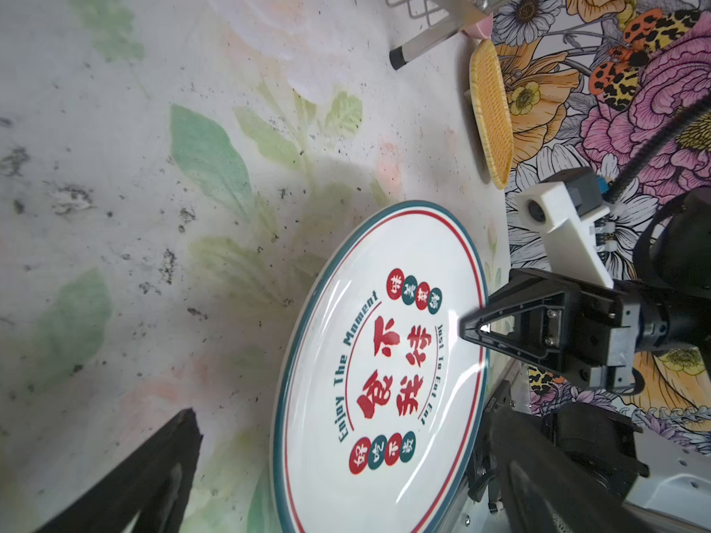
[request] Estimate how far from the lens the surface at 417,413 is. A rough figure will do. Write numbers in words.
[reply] twenty-two centimetres
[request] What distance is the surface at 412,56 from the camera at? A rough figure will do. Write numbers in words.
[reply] twenty-seven centimetres
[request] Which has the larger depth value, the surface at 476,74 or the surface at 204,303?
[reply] the surface at 476,74
